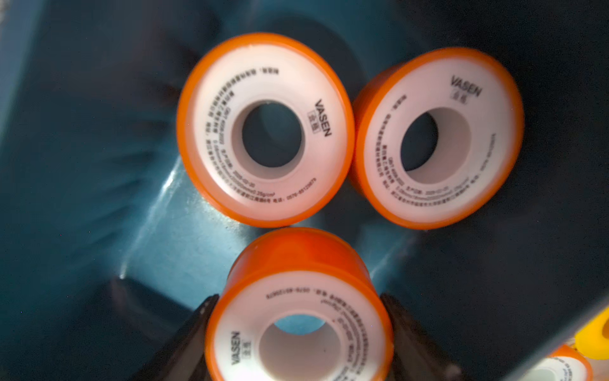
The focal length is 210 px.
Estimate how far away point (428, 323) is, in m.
0.115
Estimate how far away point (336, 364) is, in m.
0.077
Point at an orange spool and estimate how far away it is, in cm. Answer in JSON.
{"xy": [261, 69], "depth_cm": 7.9}
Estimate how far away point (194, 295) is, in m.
0.135
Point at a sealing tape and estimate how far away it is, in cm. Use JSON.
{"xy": [299, 271], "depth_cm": 6.9}
